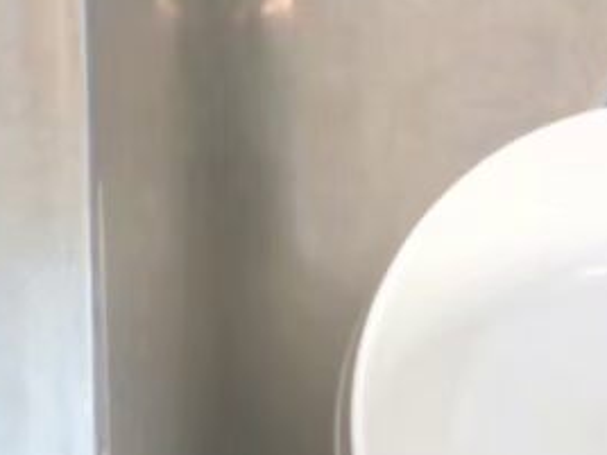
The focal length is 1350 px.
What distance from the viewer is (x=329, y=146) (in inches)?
17.63

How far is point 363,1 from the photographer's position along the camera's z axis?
1.492ft

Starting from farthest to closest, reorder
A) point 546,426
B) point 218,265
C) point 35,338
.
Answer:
1. point 218,265
2. point 546,426
3. point 35,338

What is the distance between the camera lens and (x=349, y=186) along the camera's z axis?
446mm

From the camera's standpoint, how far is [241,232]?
0.44 meters

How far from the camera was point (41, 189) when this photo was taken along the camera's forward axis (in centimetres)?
23.7

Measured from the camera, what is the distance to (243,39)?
1.476 feet

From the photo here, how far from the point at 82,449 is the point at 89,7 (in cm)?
7.8

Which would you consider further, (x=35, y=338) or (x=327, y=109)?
(x=327, y=109)

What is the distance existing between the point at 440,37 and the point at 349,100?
3.6 cm

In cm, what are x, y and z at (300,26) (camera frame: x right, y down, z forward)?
(-0.1, -6.6, 45.3)

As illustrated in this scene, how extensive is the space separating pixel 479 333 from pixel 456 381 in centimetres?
1.4

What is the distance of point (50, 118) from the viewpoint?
23.9 centimetres

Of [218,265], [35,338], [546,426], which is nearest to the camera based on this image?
[35,338]

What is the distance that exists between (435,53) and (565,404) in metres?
0.14

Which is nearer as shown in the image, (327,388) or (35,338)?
(35,338)

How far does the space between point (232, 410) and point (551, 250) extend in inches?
4.95

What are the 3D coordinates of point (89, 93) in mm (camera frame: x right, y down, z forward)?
(-37, -23, 241)

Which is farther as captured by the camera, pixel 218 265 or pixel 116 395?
pixel 218 265

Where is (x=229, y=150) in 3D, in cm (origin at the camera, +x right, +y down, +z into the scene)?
(-2.4, -2.5, 44.2)

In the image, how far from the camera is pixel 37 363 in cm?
23.3

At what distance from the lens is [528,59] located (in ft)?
1.48
